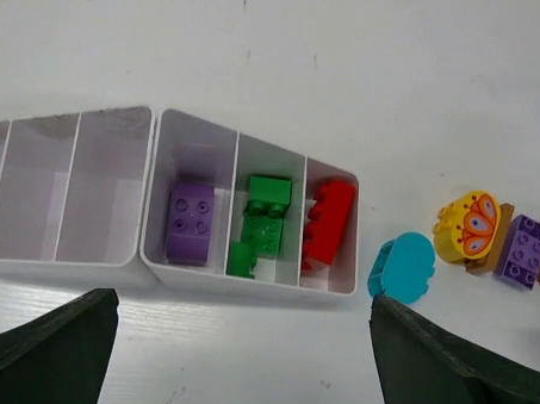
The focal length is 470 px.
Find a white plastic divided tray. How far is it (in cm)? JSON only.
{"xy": [43, 198], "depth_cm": 36.3}
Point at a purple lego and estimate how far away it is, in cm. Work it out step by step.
Position in the image: (526, 243)
Endpoints: (512, 284), (533, 219)
Apparent size = √((533 - 512)² + (284 - 219)²) = 68 px
Real size ≈ 6.3 cm
Depth = focal length × real size / apparent size = 470 × 6.3 / 68 = 43.5 cm
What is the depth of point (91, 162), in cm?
30.3
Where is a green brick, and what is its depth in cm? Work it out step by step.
Position in the image: (261, 231)
Endpoints: (257, 256), (264, 216)
Apparent size = √((264 - 257)² + (256 - 216)²) = 41 px
Real size ≈ 3.3 cm
Depth = focal length × real size / apparent size = 470 × 3.3 / 41 = 37.8 cm
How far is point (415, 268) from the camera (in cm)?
38.5
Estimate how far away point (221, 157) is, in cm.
33.0
